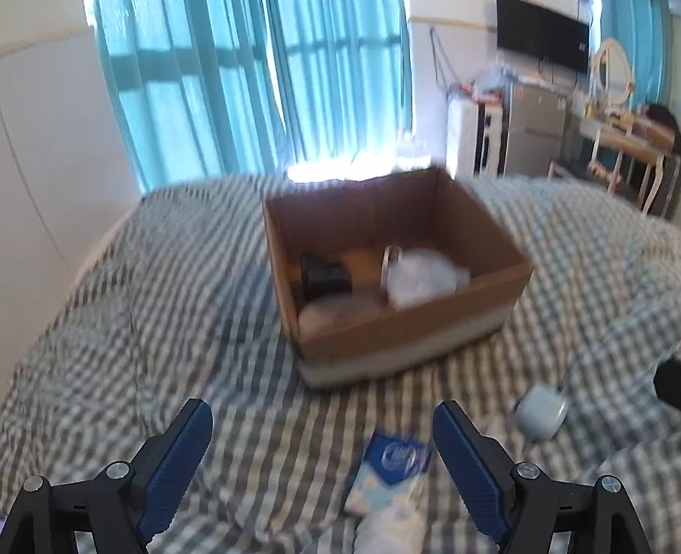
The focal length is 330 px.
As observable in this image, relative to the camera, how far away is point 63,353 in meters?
0.328

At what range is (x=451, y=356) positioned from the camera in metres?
0.316

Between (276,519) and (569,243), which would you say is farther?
(569,243)

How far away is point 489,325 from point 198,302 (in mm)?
326

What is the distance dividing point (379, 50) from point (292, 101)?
720mm

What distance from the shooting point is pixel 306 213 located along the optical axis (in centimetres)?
37.0

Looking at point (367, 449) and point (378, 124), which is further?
point (378, 124)

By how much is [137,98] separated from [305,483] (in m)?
1.142

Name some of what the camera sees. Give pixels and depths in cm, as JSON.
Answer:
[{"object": "pale blue case", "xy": [538, 415], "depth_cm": 24.3}, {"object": "blue tissue packet", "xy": [390, 465], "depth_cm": 22.0}, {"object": "cardboard box", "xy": [414, 324], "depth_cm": 24.6}, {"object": "white toy animal", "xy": [387, 553], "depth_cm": 14.4}]

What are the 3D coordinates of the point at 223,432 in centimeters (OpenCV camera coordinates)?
(-10.1, 13.2, 24.7)

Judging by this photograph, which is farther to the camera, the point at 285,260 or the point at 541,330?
the point at 285,260

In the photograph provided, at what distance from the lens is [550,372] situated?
0.918ft

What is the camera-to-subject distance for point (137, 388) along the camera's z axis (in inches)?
12.02

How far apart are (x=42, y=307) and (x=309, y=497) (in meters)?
0.638

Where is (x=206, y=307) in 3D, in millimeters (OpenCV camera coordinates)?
(-157, 33, 361)

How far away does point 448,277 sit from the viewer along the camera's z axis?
0.885 feet

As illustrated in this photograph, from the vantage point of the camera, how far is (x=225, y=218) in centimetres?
51.5

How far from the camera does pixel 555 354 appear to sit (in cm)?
29.0
